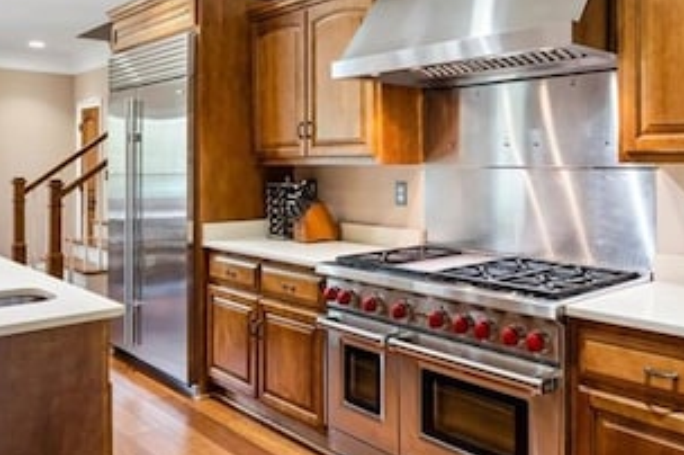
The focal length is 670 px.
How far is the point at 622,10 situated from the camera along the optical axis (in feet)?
7.01

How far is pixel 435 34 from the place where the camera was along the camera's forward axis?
2.56 metres

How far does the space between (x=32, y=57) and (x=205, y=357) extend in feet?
18.9

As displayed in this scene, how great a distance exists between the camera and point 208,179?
3.88m

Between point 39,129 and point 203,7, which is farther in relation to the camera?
point 39,129

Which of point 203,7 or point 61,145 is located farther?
point 61,145

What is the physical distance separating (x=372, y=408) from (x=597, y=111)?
1.51 m

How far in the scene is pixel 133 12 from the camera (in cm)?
431

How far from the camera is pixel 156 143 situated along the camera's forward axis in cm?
412

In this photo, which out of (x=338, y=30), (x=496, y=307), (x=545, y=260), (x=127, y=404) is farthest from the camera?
(x=127, y=404)

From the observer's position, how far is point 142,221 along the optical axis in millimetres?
4327

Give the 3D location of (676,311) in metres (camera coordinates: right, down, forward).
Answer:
(0.99, 0.25, 1.97)

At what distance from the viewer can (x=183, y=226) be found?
3.97 metres

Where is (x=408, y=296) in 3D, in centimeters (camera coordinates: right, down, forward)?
(26, 26, 264)

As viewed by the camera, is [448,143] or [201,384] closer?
[448,143]

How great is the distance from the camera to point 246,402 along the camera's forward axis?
375 centimetres

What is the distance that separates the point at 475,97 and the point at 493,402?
1.39m

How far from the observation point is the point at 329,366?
3057 millimetres

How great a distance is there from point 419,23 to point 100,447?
1.88 metres

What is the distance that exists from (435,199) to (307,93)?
896 millimetres

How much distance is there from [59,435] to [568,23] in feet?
6.51

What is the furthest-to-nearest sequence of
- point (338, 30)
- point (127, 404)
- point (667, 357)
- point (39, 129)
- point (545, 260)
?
point (39, 129)
point (127, 404)
point (338, 30)
point (545, 260)
point (667, 357)

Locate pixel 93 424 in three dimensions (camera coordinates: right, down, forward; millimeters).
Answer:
(-736, 576, 2152)
